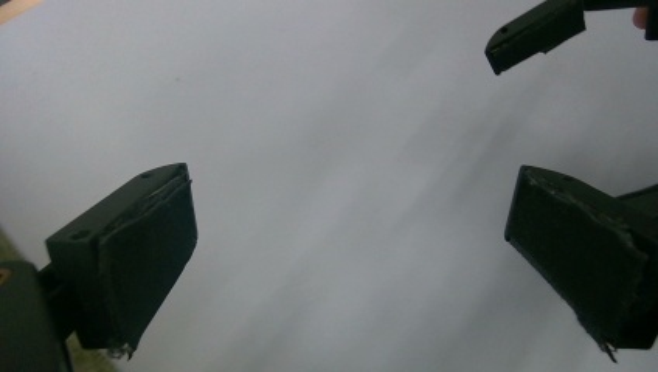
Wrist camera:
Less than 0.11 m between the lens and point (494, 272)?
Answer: no
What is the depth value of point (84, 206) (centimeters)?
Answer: 21.4 cm
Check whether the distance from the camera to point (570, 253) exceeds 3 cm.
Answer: yes
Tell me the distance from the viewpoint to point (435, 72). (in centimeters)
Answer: 27.0 cm
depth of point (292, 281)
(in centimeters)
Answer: 21.0 cm
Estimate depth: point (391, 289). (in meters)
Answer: 0.212 m
